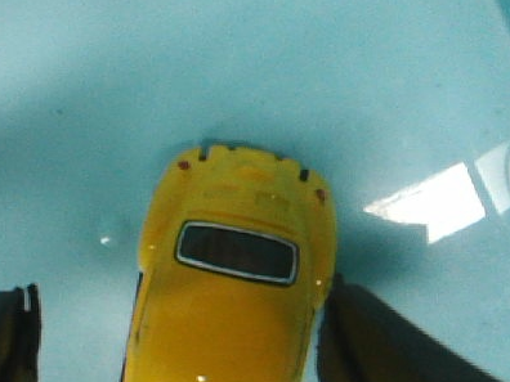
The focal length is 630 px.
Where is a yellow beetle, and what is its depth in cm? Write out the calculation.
Pixel: (238, 242)
Opposite edges: (131, 324), (306, 357)
Span in the image = sqrt((306 - 131)^2 + (357 - 324)^2) = 178 px
Physical span: about 3.7 cm
Depth = focal length * physical span / span in the image = 630 * 3.7 / 178 = 13.1 cm
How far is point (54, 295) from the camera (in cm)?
17.8
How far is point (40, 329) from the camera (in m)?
0.121
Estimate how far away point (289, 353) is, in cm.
12.7
